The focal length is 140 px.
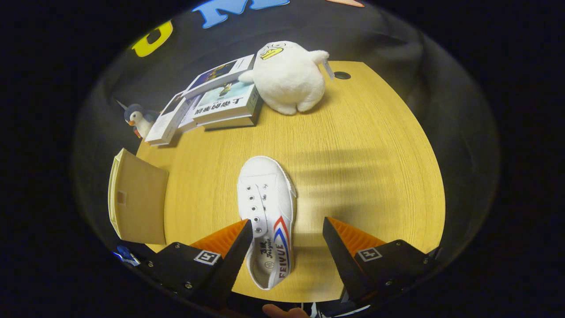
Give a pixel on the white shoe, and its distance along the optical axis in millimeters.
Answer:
(266, 216), 182 millimeters

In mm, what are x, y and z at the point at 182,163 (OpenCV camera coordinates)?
(-300, -5, 335)

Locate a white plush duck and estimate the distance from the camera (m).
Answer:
[288, 77], 0.214 m

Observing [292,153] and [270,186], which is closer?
[270,186]

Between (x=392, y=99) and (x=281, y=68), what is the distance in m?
0.30

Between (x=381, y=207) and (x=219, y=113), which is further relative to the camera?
(x=219, y=113)

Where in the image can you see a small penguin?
(138, 119)

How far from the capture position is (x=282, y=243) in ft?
0.54

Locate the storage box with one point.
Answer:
(139, 201)

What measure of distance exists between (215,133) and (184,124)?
138 millimetres

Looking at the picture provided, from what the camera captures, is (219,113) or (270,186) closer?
(270,186)

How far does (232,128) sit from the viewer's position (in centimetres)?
33.3

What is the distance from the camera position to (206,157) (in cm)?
31.7

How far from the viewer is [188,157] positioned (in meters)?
0.34

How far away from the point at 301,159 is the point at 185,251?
0.771ft

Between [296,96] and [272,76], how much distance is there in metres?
0.07

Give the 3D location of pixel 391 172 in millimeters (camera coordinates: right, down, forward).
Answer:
(188, 15, 212)

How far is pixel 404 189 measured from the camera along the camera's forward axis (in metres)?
0.19

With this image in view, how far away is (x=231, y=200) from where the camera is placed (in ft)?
0.85

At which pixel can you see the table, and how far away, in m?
[362,177], 0.223 m

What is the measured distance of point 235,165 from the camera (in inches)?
11.33

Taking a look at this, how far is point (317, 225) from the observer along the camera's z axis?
20.9 centimetres
